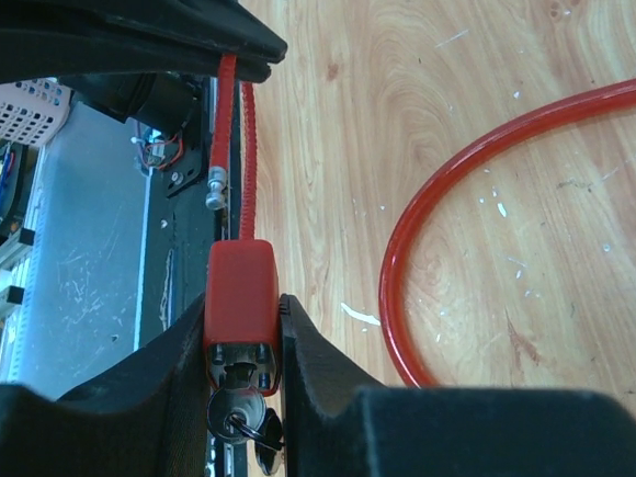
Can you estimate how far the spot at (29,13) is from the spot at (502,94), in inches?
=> The distance is about 10in.
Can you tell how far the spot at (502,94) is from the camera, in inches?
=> That's 12in.
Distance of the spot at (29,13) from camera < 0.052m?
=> Nope.
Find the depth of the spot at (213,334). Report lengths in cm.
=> 11cm from the camera.
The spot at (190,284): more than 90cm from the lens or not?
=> Nope.
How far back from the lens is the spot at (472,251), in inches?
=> Approximately 11in.
